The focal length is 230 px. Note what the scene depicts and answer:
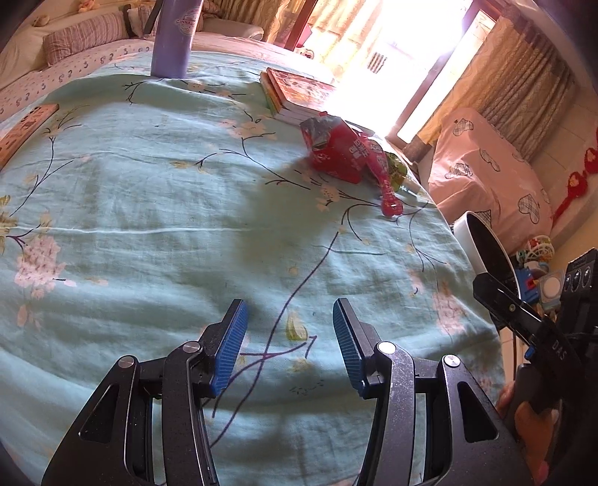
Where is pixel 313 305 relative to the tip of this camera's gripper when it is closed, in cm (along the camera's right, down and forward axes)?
(1.6, 0.4, 1.4)

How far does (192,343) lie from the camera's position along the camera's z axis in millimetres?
78

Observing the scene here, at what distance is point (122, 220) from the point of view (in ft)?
0.418

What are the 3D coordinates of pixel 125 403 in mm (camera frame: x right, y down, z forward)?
(-50, 48, 44)

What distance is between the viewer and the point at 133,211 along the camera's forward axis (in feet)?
0.440

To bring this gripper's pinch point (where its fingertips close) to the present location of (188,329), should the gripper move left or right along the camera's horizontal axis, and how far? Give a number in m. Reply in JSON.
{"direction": "left", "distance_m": 0.053}

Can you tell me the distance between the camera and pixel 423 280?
20.0 centimetres

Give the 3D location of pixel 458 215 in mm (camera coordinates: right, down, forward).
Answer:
(943, -163, 1010)

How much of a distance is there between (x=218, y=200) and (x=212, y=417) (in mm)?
144

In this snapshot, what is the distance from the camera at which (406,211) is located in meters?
0.258

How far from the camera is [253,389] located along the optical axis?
4.04 inches

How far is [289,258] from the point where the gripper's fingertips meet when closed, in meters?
0.039

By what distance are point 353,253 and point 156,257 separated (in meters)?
0.146

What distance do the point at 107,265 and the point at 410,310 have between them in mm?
228

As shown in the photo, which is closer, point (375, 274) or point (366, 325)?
point (366, 325)

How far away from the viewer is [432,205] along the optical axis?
282 mm

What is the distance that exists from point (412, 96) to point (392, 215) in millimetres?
2165

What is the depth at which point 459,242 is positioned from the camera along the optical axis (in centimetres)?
26.7

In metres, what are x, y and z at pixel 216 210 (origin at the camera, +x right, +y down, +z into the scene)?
(-0.052, -0.026, 0.161)

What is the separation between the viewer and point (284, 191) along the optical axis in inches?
7.79

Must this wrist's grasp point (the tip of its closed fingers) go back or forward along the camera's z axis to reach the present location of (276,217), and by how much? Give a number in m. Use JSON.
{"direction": "forward", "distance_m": 0.047}

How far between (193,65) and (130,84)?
0.180 metres

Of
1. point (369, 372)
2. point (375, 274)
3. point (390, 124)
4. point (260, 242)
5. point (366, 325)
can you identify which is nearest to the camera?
point (369, 372)

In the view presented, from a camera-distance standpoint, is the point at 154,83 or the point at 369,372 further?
the point at 154,83

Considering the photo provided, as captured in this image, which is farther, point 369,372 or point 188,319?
point 188,319

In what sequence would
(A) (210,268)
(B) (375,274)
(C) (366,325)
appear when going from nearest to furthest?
1. (C) (366,325)
2. (A) (210,268)
3. (B) (375,274)

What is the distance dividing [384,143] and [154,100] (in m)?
0.383
